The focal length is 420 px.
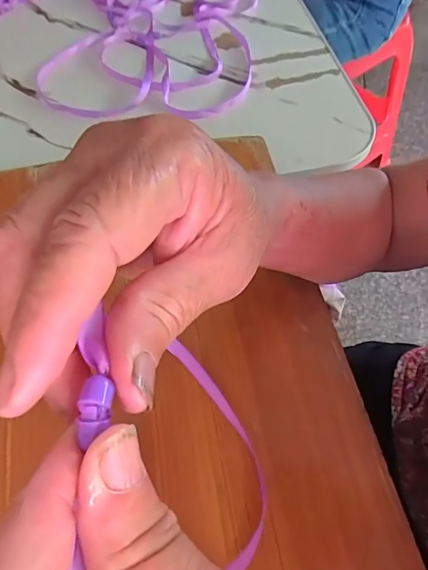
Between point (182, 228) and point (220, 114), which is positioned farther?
point (220, 114)

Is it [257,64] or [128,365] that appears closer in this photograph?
[128,365]

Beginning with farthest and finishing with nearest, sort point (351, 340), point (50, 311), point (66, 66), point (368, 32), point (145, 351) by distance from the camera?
point (351, 340)
point (368, 32)
point (66, 66)
point (145, 351)
point (50, 311)

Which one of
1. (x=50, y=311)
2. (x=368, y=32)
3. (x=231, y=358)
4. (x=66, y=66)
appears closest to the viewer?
(x=50, y=311)

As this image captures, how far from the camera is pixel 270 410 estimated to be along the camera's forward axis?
10.41 inches

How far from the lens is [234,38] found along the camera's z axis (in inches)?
22.18

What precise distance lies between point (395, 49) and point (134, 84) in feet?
2.70

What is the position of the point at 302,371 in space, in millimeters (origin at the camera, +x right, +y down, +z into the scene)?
(60, 58, 283)

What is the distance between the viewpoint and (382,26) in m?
0.89

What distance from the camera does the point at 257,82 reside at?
1.699 ft

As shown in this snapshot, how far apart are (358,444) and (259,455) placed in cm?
6.2

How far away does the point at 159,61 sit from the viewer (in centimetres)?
55.0

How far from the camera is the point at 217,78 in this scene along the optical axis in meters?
0.53

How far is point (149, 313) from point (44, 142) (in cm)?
44.4

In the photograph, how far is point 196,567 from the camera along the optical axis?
91 millimetres

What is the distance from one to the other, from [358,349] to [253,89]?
35.3 centimetres

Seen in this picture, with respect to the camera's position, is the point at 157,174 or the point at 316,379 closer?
the point at 157,174

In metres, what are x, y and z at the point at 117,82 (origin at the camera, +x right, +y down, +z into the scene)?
(-0.120, -0.253, 0.533)

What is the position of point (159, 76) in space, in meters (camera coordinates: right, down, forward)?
(-0.066, -0.256, 0.523)

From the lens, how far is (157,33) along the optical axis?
58.2 cm

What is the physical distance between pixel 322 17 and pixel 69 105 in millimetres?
653

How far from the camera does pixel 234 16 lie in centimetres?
58.7

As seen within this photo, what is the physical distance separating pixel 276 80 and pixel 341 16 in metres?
0.50
